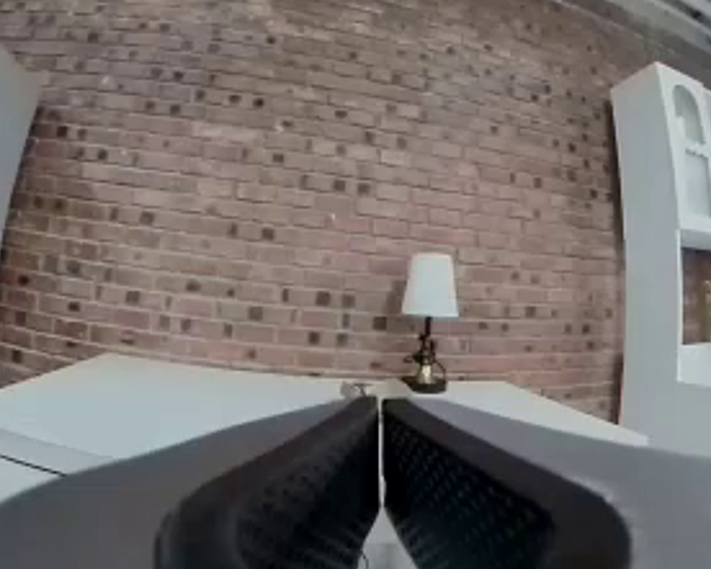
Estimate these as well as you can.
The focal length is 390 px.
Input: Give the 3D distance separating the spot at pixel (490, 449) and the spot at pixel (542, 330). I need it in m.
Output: Around 1.372 m.
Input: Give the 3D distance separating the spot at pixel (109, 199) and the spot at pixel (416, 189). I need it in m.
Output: Around 0.944 m.
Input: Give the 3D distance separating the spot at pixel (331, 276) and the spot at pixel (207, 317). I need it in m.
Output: Around 0.375 m.
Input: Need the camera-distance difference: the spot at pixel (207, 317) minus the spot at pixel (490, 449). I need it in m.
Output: Around 1.003 m.
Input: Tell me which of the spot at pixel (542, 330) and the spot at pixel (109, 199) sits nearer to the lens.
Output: The spot at pixel (109, 199).
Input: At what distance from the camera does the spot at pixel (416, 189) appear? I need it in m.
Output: Around 1.207 m.
